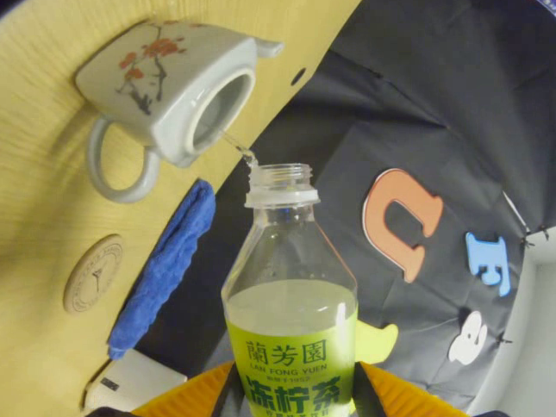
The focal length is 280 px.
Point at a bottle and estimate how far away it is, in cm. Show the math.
Location: (290, 287)
Edges: (225, 312), (356, 312)
Size in the image = 356 - 225 = 131 px
Real size ≈ 5.4 cm
Depth = focal length * real size / size in the image = 280 * 5.4 / 131 = 11.5 cm
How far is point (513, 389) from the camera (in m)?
1.400
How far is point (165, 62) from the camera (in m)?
0.063
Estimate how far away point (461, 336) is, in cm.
89.5
